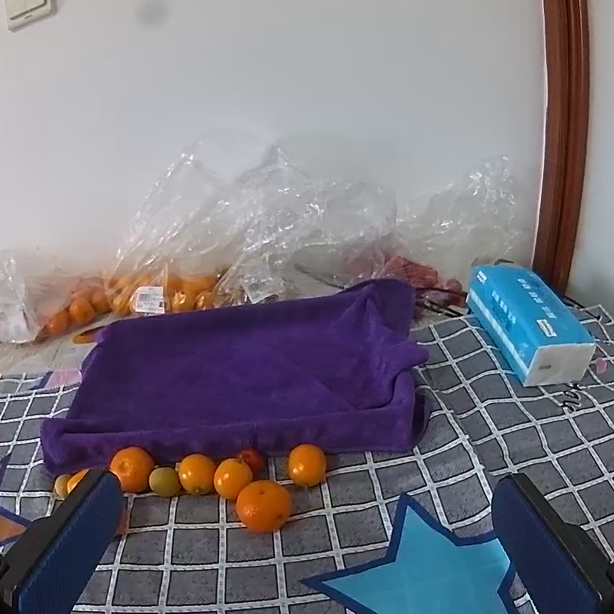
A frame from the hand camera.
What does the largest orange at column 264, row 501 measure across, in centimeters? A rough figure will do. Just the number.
4
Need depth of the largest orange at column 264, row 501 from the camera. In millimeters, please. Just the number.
306
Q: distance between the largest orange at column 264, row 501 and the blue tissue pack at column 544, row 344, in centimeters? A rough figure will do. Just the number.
29
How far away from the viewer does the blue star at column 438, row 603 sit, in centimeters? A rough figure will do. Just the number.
25
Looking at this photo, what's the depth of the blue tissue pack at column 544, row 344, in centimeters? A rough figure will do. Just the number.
37
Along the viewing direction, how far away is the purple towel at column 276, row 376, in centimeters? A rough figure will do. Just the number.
46
